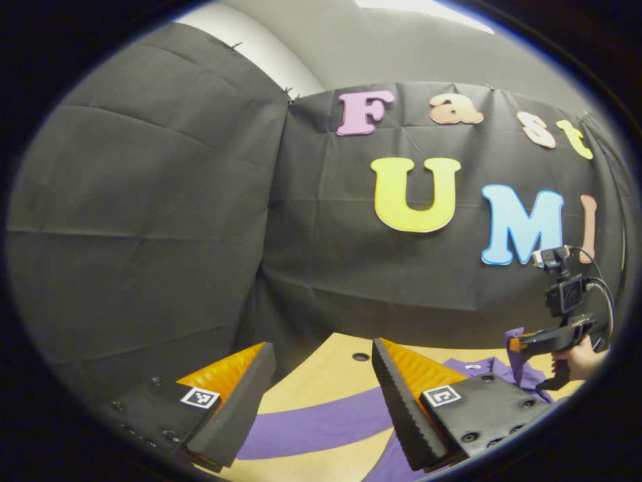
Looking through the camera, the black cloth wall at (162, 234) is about 0.565 meters away.
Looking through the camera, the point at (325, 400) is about 0.364 meters away.
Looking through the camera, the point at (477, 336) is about 0.581 meters away.
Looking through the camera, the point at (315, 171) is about 1.020 meters away.
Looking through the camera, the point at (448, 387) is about 0.061 meters away.
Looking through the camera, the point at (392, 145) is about 0.861 meters away.
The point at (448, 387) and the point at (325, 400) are 0.461 meters apart.
